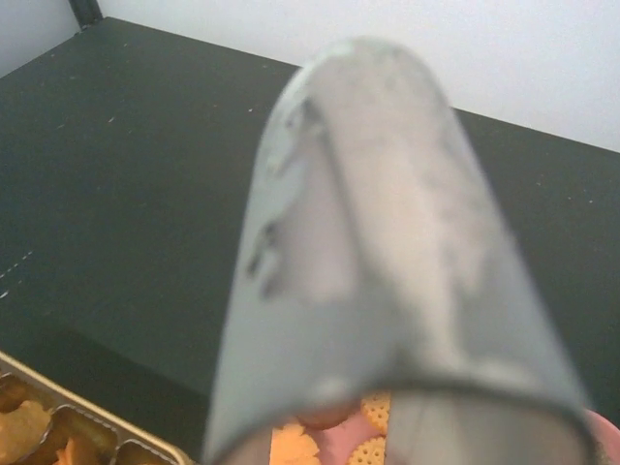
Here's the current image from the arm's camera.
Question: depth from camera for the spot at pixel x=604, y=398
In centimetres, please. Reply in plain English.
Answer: I'd estimate 27.6 cm.

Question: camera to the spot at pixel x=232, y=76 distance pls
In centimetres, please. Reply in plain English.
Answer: The spot at pixel x=232, y=76 sits about 53.1 cm away.

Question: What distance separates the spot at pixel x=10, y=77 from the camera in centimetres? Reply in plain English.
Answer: About 54.3 cm.

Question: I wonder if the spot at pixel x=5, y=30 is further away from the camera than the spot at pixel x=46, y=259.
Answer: yes

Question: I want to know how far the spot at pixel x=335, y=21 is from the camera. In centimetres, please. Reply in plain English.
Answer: Depth: 50.2 cm.

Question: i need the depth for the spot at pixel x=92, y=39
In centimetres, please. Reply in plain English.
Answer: Close to 60.2 cm.

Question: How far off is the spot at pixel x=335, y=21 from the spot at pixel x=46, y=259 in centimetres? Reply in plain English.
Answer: Roughly 40.2 cm in a straight line.

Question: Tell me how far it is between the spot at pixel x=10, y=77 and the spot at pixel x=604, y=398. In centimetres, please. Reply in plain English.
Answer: Close to 71.5 cm.

